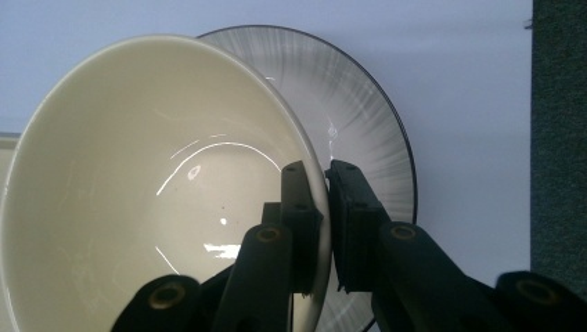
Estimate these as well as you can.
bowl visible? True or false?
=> true
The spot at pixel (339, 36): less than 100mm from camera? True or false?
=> false
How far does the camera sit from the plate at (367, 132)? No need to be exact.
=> 152mm
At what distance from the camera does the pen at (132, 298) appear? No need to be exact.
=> pen not visible
